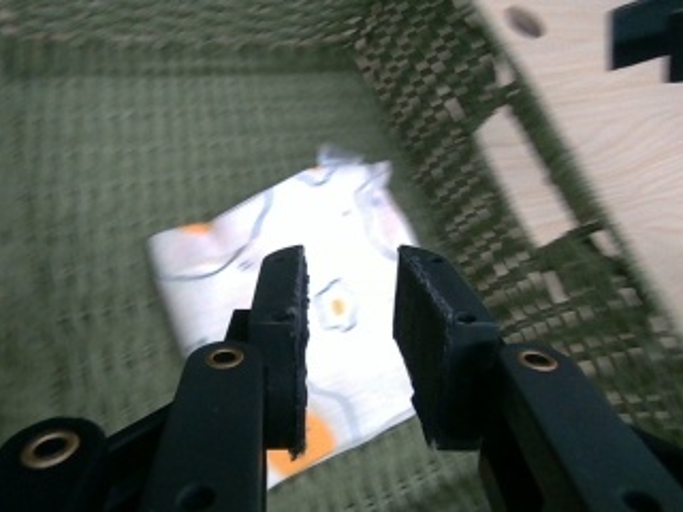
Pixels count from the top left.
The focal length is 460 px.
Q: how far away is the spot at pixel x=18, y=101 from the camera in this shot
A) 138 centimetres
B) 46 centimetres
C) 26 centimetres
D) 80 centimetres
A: C
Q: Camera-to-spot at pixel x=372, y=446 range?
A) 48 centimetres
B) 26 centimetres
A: B
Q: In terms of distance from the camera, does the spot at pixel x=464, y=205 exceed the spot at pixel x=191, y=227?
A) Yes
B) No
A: A
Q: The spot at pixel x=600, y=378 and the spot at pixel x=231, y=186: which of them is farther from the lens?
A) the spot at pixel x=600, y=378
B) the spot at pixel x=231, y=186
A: B
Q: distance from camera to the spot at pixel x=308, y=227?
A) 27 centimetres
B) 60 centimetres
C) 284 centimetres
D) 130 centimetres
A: A
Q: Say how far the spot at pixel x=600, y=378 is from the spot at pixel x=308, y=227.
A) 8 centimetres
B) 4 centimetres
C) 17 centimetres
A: C
